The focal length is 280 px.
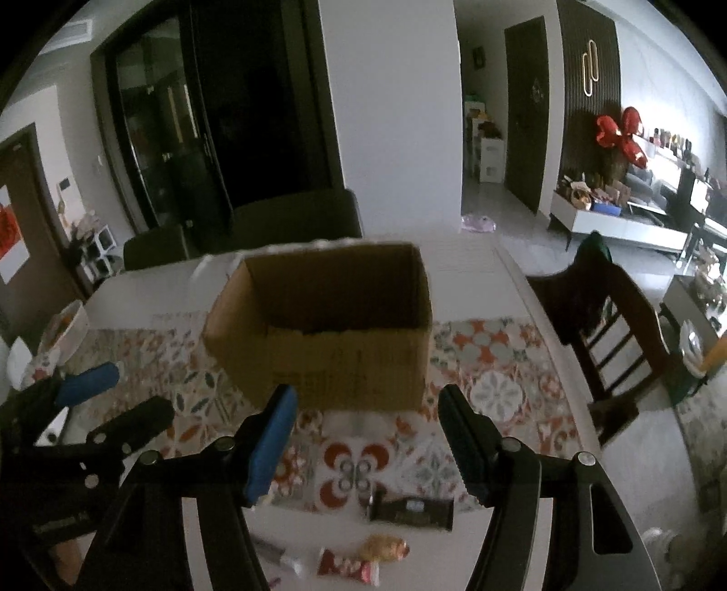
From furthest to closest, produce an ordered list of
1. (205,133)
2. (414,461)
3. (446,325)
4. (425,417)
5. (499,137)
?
(499,137) → (205,133) → (446,325) → (425,417) → (414,461)

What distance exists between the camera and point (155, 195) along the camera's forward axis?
53.78 inches

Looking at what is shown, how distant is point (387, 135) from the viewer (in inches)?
43.36

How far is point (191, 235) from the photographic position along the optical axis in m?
1.609

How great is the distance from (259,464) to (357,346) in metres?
0.167

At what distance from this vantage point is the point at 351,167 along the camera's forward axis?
47.95 inches

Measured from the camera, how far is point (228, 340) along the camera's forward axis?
24.3cm

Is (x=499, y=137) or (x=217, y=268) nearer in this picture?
(x=217, y=268)

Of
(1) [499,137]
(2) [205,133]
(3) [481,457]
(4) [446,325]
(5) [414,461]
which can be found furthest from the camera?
(1) [499,137]

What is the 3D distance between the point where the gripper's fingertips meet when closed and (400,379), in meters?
0.148

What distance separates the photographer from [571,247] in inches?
72.65

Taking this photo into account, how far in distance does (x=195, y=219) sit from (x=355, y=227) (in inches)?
57.39

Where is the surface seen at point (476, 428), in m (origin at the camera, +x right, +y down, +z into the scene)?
(0.036, 0.038, 0.083)

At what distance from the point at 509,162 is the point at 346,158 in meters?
2.496

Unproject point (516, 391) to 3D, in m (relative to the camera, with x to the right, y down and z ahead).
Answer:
(0.198, 0.104, 0.327)

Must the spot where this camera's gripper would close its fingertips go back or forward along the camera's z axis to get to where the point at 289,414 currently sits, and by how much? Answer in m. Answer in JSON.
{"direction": "back", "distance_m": 0.023}

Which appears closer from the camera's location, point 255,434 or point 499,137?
point 255,434

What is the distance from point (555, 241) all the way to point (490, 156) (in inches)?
59.39

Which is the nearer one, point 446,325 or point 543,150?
point 446,325

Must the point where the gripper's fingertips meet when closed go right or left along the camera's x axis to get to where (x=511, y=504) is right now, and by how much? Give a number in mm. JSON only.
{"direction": "right", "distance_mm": 35}

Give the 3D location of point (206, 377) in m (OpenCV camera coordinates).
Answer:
(-0.264, 0.105, 0.397)

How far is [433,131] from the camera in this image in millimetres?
1076

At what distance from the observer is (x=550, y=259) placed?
174.5 cm

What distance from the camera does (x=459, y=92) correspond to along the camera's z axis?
3.040 ft

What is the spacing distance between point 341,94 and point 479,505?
1.402 m

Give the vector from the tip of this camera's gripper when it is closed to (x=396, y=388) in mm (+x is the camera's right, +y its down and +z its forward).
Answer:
(29, 43, 157)

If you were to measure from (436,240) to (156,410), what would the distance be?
61.5cm
